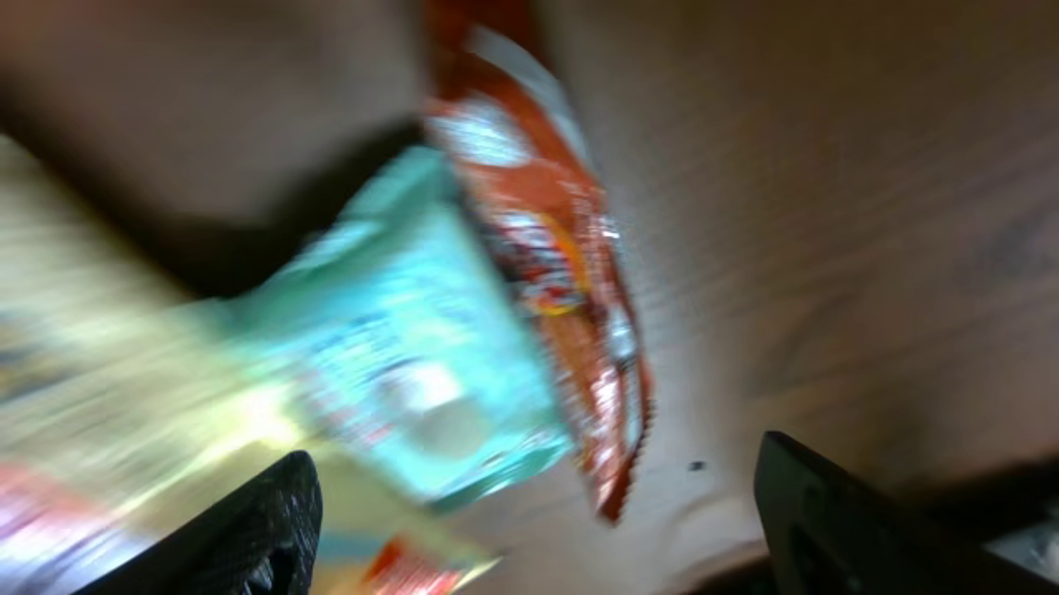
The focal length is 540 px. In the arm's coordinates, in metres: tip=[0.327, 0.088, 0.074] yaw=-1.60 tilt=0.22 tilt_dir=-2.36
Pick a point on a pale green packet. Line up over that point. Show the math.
Pale green packet: at (384, 316)
Where the gripper would land: (488, 292)
Error right in the image ≈ -0.028 m
Error up in the image ≈ 0.001 m
Image right, in the arm's axes = (cos(yaw), sin(yaw)) = (cos(-1.60), sin(-1.60)) = (-0.029, -1.000)
Image up, in the arm's axes = (-sin(yaw), cos(yaw)) = (1.000, -0.029)
Move = error right · image right + error up · image up = -0.028 · (-0.029, -1.000) + 0.001 · (1.000, -0.029) = (0.002, 0.028) m
Target = tip + move = (0.327, 0.088) + (0.002, 0.028) = (0.329, 0.116) m
Length of the move = √(0.002² + 0.028²) = 0.028 m
Already lined up (within 0.02 m)? 0.028 ≥ 0.02, so no
